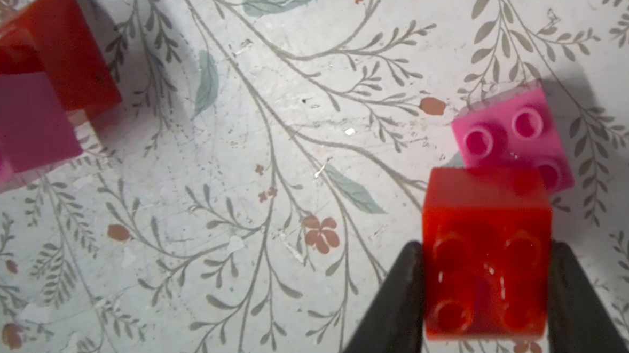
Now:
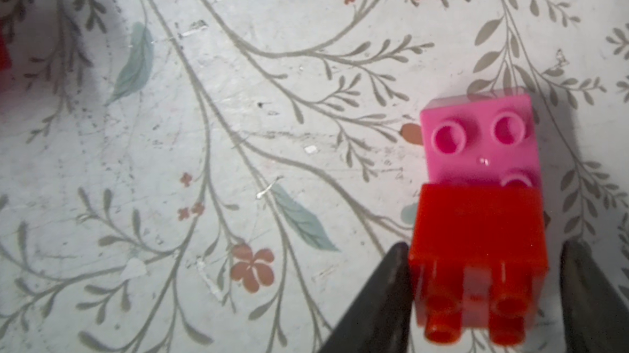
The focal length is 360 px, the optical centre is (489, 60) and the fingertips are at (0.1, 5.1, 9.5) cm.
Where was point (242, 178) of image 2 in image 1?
[300, 163]
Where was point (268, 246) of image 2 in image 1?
[330, 215]
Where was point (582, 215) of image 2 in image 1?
[593, 157]
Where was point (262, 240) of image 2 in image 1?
[325, 211]
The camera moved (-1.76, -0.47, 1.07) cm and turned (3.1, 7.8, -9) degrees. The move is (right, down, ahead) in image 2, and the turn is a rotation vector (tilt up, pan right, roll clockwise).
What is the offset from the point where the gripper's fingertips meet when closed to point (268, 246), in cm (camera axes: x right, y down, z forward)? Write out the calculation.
Same point in image 1: (330, 215)
Lens distortion: small, but non-square pixels can throw off triangulation
Estimated depth ≈ 12.1 cm
Right of the camera ≈ -7.4 cm
Down from the camera ≈ 5.9 cm
Offset = (right, down, depth) − fingertips = (-7.4, 5.9, 12.1) − (0.1, 5.1, 9.5) = (-7.5, 0.8, 2.6) cm
Is that point where the fingertips would close? no
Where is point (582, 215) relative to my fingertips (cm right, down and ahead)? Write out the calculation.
Same point in image 1: (593, 157)
Lens distortion: small
Without the rotation = (593, 157) rotated by (-3.1, -7.8, 9) degrees = (525, 187)
Parallax in x = 525 − 582 = -57 px
Pixels from centre = 525 − 489 = 36 px
Depth = (focal length × move right − pixels from centre × move ahead) ÷ parallax = (360 × (-1.76) − 36 × 1.07) ÷ (-57) = (-633.6 − 38.52) ÷ (-57) = -672.12 ÷ (-57) = 11.8 cm
Right of the camera ≈ 3.1 cm
Down from the camera ≈ 4.7 cm
Offset = (right, down, depth) − fingertips = (3.1, 4.7, 11.8) − (0.1, 5.1, 9.5) = (3.0, -0.4, 2.3) cm
Is that point where the fingertips would close? no
